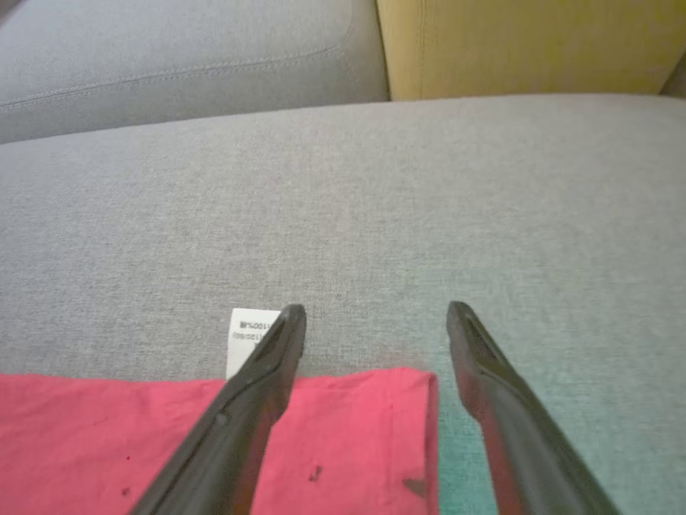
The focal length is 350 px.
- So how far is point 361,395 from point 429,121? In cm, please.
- 20.3 cm.
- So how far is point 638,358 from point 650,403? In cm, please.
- 1.9 cm.
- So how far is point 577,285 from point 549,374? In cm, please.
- 4.9 cm.
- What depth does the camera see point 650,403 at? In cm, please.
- 12.7 cm.
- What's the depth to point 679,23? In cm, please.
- 30.6 cm.
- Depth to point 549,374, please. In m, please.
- 0.138 m.
